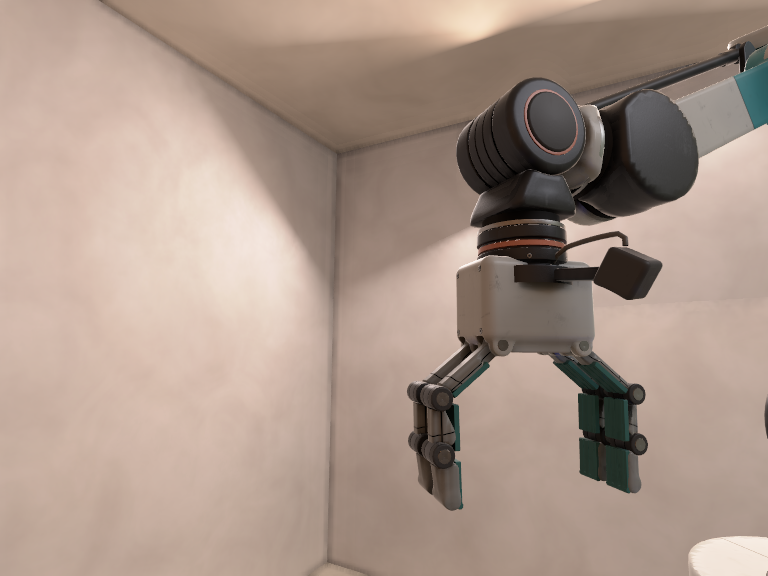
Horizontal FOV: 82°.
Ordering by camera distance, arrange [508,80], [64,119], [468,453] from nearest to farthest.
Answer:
[64,119]
[508,80]
[468,453]

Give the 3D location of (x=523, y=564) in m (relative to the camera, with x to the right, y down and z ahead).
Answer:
(0.674, 1.335, 2.134)

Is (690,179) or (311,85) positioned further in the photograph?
(311,85)

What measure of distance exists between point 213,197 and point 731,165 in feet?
7.62

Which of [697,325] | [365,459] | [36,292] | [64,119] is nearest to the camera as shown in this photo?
[36,292]

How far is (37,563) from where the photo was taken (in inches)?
55.87

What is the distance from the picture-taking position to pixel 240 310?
220.6 cm

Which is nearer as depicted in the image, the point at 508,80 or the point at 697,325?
the point at 697,325

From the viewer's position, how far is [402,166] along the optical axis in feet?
9.01

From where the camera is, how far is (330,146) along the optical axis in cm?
290.7

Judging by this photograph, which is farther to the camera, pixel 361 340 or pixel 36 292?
pixel 361 340

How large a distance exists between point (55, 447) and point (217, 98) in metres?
1.63

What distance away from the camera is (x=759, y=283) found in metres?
1.82

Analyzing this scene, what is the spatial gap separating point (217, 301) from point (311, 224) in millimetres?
861

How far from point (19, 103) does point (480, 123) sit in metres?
1.76

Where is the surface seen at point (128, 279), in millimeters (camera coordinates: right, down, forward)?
(-998, -33, 1727)

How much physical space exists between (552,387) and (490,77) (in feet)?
5.06

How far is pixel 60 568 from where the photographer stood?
1.47 meters

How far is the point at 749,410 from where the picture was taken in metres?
1.78

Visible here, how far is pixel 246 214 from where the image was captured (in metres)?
2.28

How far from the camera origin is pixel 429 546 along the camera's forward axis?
237.4 cm

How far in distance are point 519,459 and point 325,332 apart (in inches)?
52.41

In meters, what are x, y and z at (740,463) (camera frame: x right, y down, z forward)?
(1.436, 0.707, 1.780)
